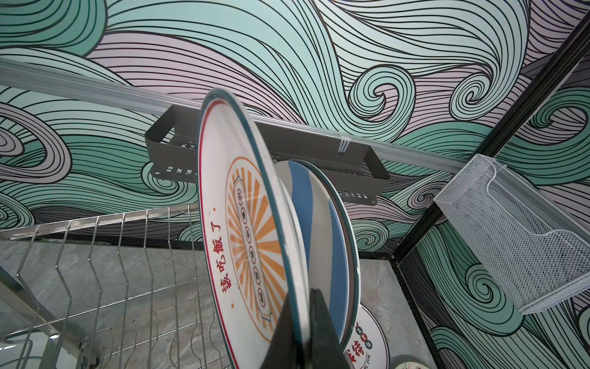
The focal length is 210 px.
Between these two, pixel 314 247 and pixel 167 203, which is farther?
pixel 167 203

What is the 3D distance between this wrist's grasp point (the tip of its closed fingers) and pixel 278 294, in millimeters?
39

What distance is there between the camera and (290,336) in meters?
0.07

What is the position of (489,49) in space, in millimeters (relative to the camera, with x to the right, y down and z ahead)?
(362, -242, 405)

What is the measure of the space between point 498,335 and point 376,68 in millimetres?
628

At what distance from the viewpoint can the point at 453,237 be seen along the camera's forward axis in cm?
60.6

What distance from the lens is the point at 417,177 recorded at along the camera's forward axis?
1.935 feet

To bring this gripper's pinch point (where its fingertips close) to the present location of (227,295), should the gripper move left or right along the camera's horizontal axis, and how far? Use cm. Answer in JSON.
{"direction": "left", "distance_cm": 6.7}

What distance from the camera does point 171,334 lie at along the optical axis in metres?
0.44

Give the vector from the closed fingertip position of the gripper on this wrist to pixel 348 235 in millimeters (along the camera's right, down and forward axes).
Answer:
(36, -12, 66)

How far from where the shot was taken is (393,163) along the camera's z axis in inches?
21.62

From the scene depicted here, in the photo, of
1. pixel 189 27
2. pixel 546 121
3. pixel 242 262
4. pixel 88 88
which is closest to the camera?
pixel 242 262

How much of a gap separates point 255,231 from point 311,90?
342 millimetres

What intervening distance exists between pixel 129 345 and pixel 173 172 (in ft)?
1.19

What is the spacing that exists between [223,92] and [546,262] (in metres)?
0.54

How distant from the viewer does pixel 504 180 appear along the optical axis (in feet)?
1.50

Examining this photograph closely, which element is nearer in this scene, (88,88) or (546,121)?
(88,88)

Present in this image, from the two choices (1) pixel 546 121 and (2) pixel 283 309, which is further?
(1) pixel 546 121

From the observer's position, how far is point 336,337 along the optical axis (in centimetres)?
6.3

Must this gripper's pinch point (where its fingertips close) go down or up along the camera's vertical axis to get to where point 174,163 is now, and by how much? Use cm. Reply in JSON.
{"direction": "up", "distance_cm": 7.5}

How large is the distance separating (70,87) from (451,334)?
100.7 cm

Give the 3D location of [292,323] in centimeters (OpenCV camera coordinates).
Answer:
(-0.4, 4.5, 7.0)

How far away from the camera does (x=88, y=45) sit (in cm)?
33.3

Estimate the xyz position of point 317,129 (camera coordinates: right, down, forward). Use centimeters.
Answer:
(3.1, -10.6, 45.2)

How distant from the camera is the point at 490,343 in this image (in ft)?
1.61

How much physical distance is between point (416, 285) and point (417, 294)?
0.03 metres

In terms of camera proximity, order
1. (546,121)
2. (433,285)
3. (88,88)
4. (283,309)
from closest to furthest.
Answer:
(283,309) → (88,88) → (546,121) → (433,285)
